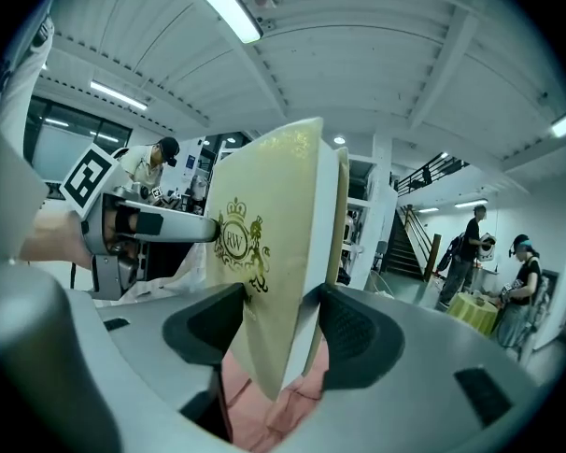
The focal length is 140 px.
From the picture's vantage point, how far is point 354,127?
63.26 inches

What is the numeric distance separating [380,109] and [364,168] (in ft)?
3.578

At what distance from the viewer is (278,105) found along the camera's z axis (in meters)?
1.636

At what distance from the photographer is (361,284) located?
1515 mm

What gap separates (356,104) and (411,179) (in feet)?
17.694

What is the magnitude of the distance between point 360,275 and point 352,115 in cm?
219.4

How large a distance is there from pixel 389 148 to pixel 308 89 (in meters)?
1.334

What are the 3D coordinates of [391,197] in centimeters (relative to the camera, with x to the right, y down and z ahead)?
(262.6, -67.2, 285.3)

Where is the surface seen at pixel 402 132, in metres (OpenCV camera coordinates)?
(1.627, -1.264, 1.330)

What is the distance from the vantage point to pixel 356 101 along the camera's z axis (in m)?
1.357

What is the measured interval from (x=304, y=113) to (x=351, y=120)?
749 mm

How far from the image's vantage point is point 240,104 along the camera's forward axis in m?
1.917

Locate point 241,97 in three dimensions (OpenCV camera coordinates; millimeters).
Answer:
(-693, -2106, 1748)

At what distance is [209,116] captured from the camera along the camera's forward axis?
7.718 feet

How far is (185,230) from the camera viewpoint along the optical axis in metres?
0.110

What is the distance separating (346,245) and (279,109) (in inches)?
82.12

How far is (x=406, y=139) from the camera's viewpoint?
1.365 metres

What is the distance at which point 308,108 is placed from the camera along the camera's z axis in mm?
1782
